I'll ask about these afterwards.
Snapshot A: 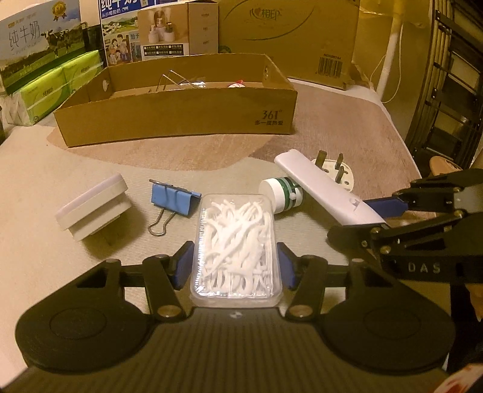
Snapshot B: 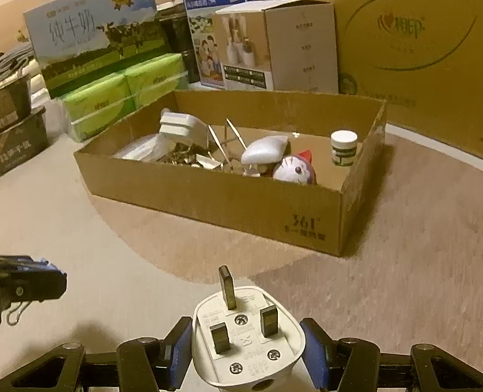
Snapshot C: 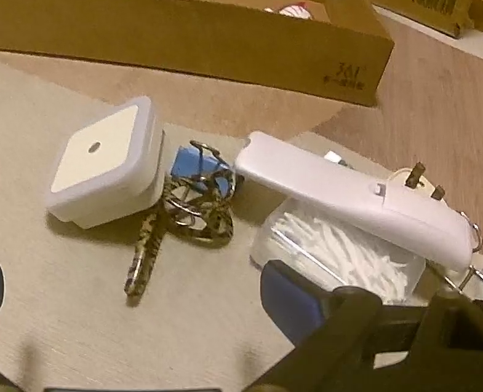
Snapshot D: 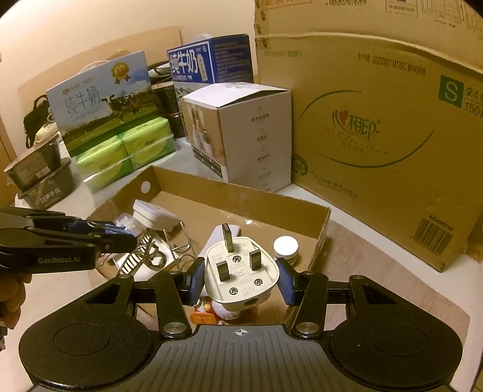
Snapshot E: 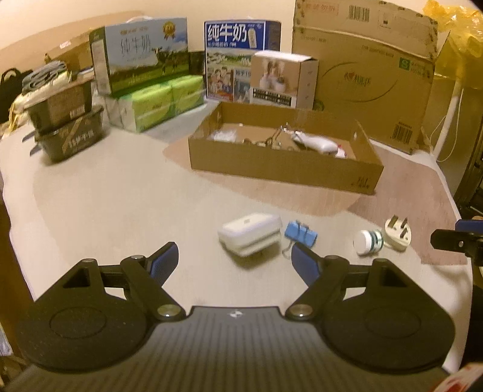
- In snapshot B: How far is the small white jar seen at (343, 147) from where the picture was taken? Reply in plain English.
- 14.9 in, roughly.
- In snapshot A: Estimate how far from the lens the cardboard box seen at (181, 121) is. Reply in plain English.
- I'd estimate 10.6 in.
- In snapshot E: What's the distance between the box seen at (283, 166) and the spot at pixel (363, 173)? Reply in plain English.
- approx 5.5 in
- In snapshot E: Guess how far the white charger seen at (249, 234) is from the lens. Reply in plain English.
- Roughly 9.1 in.
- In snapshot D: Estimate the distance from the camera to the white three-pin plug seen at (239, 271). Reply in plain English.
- Maybe 5.1 in.
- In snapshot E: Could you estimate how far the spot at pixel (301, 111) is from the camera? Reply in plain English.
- I'd estimate 19.6 in.
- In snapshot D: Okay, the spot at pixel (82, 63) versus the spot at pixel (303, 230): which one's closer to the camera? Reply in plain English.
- That's the spot at pixel (303, 230).
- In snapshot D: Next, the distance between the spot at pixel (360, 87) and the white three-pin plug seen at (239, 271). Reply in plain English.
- I'd say 10.1 in.
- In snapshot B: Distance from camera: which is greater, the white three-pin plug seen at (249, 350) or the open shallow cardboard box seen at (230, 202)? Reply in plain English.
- I'd go with the open shallow cardboard box.
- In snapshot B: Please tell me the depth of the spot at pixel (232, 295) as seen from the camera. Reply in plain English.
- Estimated at 5.4 in.
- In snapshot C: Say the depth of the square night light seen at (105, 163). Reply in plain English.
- About 8.4 in.
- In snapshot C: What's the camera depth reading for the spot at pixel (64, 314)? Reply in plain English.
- Somewhere near 8.0 in.
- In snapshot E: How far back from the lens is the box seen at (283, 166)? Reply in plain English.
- It's 14.2 in away.
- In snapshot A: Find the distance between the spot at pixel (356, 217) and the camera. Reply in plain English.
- Close to 6.3 in.
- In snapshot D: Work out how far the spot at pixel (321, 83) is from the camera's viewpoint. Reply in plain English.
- Its depth is about 10.5 in.
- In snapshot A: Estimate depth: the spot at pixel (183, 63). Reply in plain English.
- 15.5 in, roughly.
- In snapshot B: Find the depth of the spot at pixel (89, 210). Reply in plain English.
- Looks like 16.0 in.
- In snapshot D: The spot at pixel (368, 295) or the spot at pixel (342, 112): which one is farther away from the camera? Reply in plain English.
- The spot at pixel (342, 112).
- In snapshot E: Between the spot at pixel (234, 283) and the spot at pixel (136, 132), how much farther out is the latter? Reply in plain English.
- 11.3 in behind.
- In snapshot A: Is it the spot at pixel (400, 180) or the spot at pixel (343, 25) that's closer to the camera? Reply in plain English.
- It's the spot at pixel (400, 180).
